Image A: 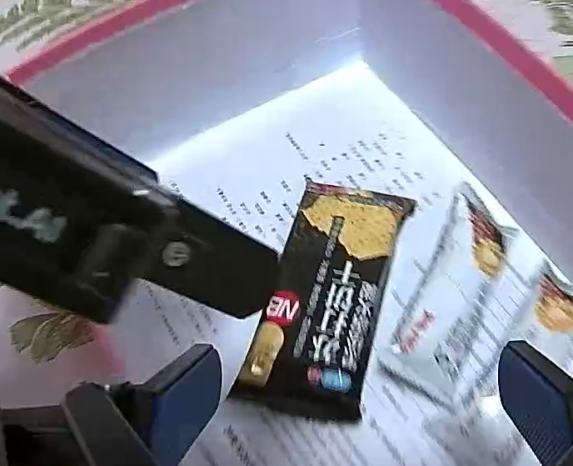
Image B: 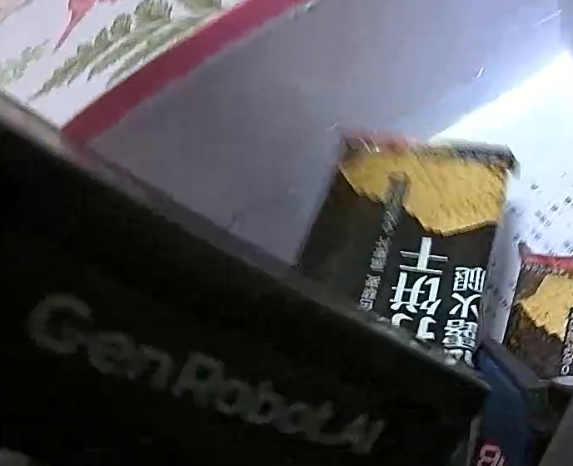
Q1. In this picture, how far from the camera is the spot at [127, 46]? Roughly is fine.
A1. 0.39 m

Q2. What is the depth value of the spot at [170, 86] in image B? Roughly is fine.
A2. 0.21 m

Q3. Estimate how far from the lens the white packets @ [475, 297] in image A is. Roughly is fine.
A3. 0.28 m

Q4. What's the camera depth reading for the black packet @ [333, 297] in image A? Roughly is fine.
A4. 0.30 m

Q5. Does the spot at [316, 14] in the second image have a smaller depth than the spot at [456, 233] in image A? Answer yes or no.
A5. Yes

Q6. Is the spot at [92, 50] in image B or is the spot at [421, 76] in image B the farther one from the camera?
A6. The spot at [92, 50] in image B

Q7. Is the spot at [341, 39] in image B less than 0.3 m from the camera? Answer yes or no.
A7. Yes

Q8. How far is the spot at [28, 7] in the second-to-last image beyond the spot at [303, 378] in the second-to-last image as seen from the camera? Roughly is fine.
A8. 0.18 m

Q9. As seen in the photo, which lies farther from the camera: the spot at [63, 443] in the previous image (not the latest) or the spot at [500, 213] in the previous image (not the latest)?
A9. The spot at [500, 213] in the previous image (not the latest)

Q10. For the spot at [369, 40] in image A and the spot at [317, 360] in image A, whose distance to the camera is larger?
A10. The spot at [369, 40] in image A

